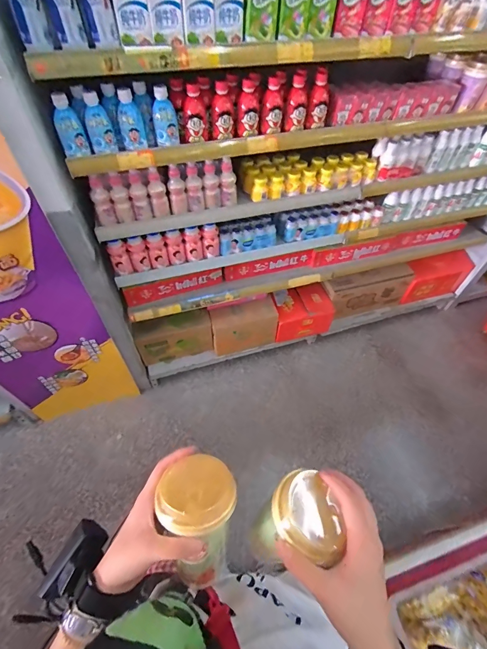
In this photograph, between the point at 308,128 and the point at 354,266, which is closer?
the point at 308,128

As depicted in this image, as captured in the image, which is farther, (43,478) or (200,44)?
(43,478)

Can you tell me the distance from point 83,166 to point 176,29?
0.37 m

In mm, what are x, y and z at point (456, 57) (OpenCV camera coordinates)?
(654, -820, 985)

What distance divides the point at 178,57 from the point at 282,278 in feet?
2.90

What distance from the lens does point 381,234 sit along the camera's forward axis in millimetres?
1360

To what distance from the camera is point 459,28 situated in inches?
31.89

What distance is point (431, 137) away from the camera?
3.547 ft

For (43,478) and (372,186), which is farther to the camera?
(43,478)

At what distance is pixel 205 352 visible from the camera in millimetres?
1528

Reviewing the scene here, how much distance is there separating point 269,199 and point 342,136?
278 millimetres

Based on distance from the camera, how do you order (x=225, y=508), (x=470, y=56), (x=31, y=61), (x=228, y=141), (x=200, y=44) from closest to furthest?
(x=225, y=508)
(x=31, y=61)
(x=200, y=44)
(x=228, y=141)
(x=470, y=56)

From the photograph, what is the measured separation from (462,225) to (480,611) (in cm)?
146.7

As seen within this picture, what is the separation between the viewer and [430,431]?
5.071ft

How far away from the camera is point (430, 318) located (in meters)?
1.94

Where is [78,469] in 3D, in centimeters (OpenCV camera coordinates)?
(-70.7, 62.4, 137.6)

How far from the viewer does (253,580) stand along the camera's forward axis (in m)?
0.45

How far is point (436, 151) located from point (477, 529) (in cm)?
115.6

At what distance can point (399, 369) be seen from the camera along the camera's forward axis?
5.876 feet

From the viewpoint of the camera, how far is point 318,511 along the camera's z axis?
311mm

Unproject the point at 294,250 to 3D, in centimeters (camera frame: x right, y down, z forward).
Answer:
(20.6, -29.8, 129.4)

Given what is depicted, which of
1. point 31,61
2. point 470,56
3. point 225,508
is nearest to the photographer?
point 225,508

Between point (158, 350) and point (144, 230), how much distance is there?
2.101 feet
